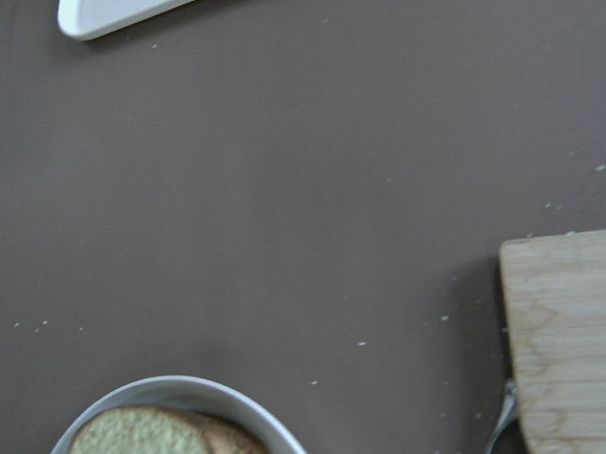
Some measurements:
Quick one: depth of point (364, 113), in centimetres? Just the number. 29.1
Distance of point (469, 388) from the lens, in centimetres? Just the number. 23.2
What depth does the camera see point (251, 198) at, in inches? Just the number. 12.1
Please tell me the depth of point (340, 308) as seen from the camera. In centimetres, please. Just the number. 26.6
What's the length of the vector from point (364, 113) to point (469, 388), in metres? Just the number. 0.163
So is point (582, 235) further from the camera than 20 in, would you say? no
